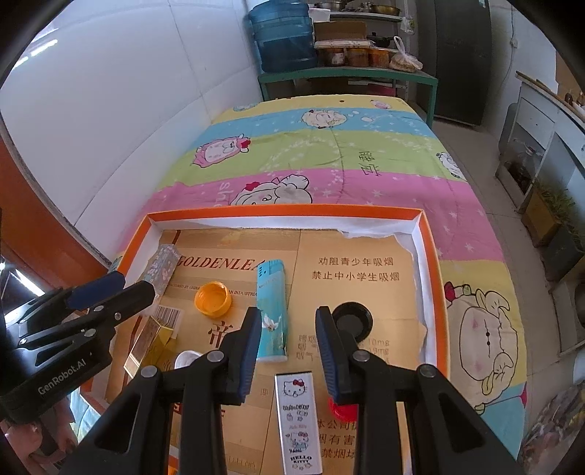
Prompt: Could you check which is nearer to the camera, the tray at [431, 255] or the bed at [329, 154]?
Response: The tray sits closer.

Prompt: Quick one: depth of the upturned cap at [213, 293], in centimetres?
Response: Close to 18.1 centimetres.

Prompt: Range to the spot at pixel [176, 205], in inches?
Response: The spot at pixel [176, 205] sits about 11.2 inches away.

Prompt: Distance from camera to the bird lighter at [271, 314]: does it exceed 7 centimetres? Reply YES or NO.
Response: YES

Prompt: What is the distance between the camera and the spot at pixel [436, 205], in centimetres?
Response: That's 21.1 centimetres.

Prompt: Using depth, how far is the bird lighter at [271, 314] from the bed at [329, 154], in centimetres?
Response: Approximately 23.9 centimetres.

